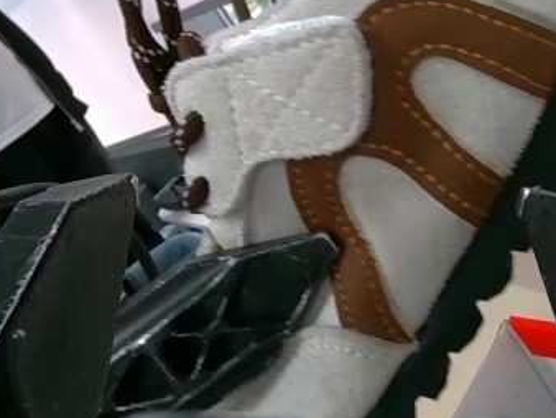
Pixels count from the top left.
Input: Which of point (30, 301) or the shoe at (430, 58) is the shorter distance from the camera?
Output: Point (30, 301)
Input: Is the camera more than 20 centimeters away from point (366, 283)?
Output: No
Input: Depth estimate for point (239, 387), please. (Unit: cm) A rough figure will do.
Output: 12 centimeters
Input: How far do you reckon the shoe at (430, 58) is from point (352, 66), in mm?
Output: 14 millimeters
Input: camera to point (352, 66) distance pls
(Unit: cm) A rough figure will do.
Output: 11 centimeters
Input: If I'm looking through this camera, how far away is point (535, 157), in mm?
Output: 123 millimeters
